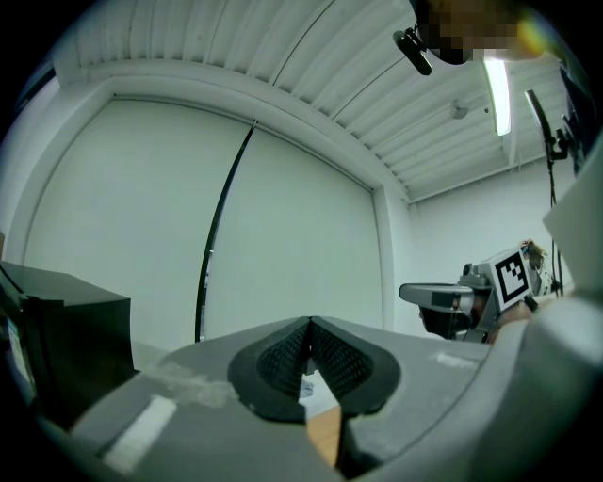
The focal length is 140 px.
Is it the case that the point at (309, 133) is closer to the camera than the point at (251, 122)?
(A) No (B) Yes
A
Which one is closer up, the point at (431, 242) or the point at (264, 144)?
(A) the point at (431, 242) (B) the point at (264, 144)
B
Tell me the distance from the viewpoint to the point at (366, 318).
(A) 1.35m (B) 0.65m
A
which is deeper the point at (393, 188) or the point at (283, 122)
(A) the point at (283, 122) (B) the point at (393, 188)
B
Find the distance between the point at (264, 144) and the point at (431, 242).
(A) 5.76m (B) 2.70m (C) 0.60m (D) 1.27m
B
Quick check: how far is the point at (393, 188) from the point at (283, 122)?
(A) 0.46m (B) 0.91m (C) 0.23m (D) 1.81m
D
